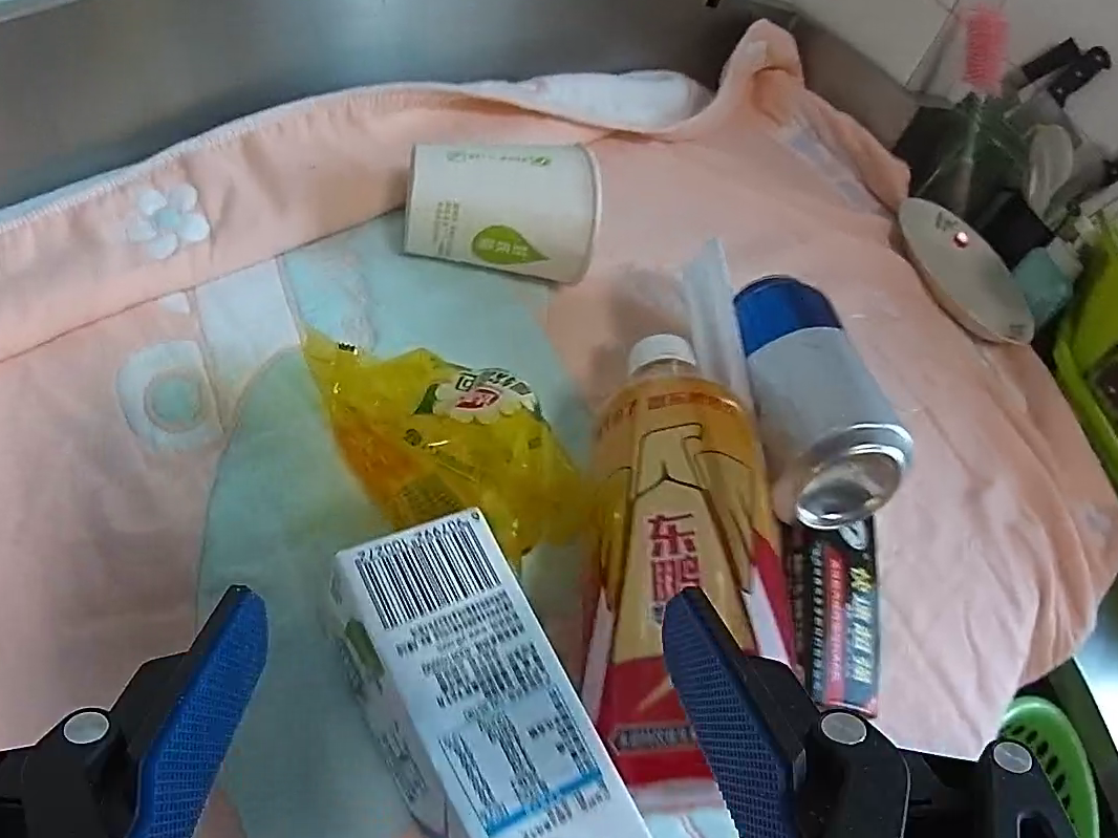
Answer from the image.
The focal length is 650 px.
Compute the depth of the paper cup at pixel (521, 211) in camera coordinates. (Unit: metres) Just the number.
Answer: 0.273
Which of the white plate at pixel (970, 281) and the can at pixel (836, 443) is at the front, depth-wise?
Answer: can
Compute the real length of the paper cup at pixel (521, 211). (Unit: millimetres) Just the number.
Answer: 84
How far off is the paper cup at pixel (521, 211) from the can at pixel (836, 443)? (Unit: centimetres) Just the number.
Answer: 16.3
